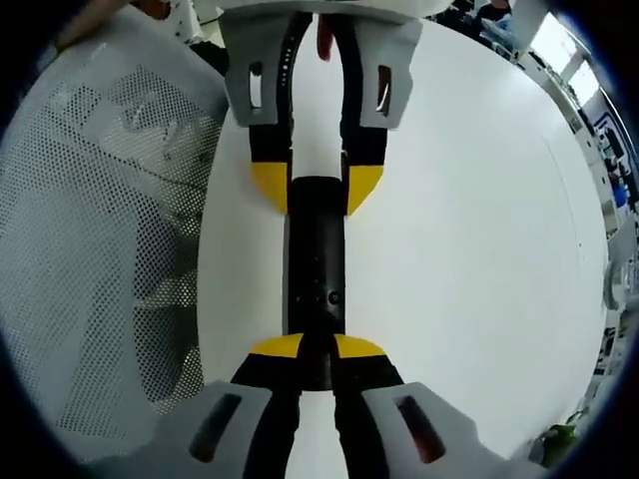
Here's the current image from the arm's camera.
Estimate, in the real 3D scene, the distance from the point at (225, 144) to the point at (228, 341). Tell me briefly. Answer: Roughly 0.171 meters.
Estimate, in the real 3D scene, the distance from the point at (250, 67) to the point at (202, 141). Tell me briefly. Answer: Roughly 0.149 meters.
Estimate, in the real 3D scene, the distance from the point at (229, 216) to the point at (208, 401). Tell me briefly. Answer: Roughly 0.135 meters.
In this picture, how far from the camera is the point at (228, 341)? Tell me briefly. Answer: The camera is 0.134 meters from the point at (228, 341).
